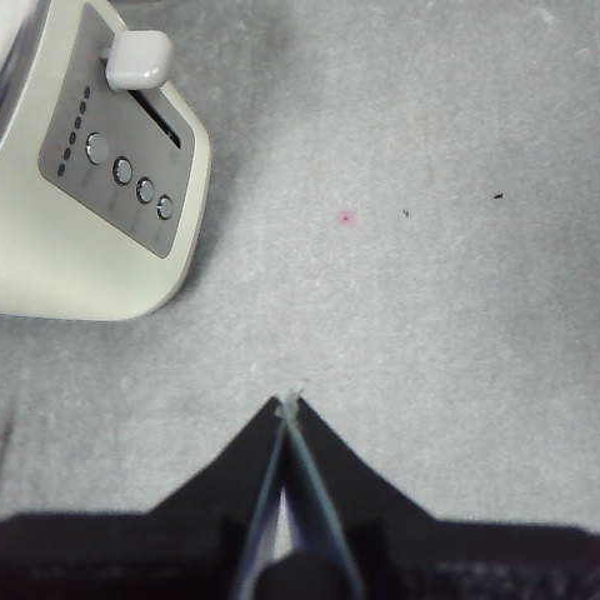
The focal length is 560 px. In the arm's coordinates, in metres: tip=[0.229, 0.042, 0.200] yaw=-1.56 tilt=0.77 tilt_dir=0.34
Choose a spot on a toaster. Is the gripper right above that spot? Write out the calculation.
Toaster: pixel (35, 188)
Going straight down, the gripper lands at: (394, 461)
Error right in the image: about -0.119 m
Error up in the image: about 0.095 m
Image right, in the arm's axes = (cos(yaw), sin(yaw)) = (cos(-1.56), sin(-1.56)) = (0.011, -1.000)
Image up, in the arm's axes = (-sin(yaw), cos(yaw)) = (1.000, 0.011)
Move = error right * image right + error up * image up = -0.119 * (0.011, -1.000) + 0.095 * (1.000, 0.011) = (0.094, 0.120) m
New position = tip + move = (0.229, 0.042) + (0.094, 0.120) = (0.323, 0.162) m
Length of the move = sqrt(0.094^2 + 0.120^2) = 0.152 m
Lined up (within 0.02 m)? 0.152 >= 0.02, so no
